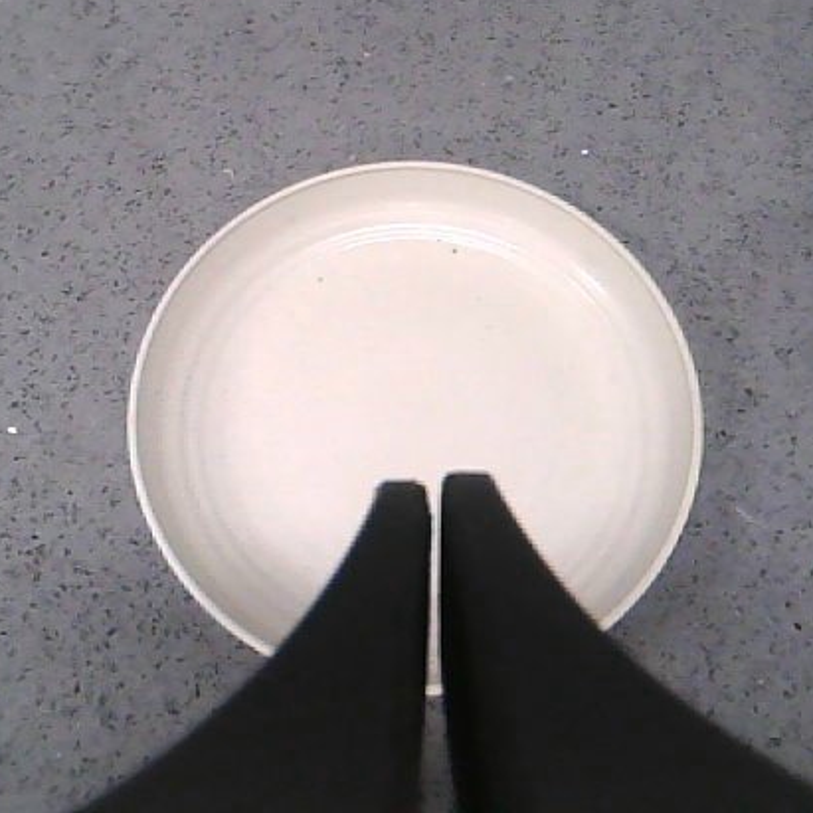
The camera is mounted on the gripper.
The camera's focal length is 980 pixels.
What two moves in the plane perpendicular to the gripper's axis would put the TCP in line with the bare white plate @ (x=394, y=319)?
Left: 0.9 centimeters, then down: 7.2 centimeters.
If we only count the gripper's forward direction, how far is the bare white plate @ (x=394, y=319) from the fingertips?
Roughly 24.1 centimeters.
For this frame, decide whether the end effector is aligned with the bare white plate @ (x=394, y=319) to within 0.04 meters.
Nope
